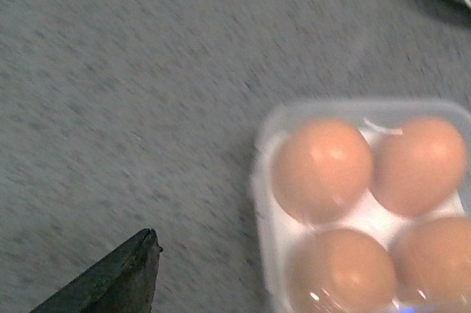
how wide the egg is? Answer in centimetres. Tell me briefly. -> Maybe 3.7 cm.
